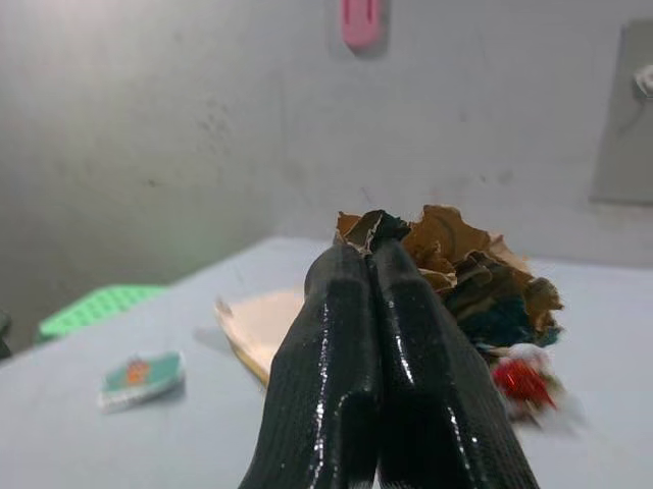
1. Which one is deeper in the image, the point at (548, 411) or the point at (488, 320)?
The point at (548, 411).
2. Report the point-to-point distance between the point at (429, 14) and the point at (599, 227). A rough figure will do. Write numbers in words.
Five hundred thirty-eight millimetres.
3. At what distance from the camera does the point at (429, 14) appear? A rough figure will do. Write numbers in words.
Eight hundred one millimetres.
